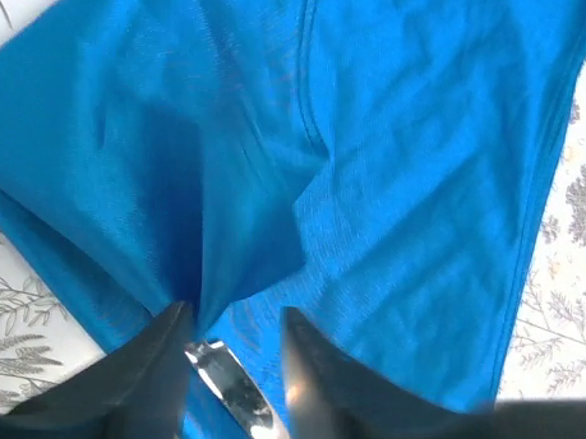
1. What is the range offset of pixel (x=303, y=226) behind pixel (x=178, y=174)? Answer in a sentence.
That's about 4.5 cm.
2. What's the length of the vector from pixel (x=303, y=226) to pixel (x=178, y=174)? Tell me briefly.
Roughly 7.1 cm.
3. Tell me which of pixel (x=354, y=372) and pixel (x=192, y=227) sits nearer to the lens. Tell me briefly.
Should be pixel (x=354, y=372).
4. Which object, pixel (x=119, y=167) or pixel (x=164, y=424), has more distance to the camera? Answer in a sentence.
Pixel (x=119, y=167) is the farther one.
5. I'd like the distance from the camera to pixel (x=381, y=106). Answer in a sentence.
It's 25.6 cm away.
6. Any idea how far pixel (x=192, y=227) is from pixel (x=119, y=167)? Tell me briefly.
About 3.6 cm.
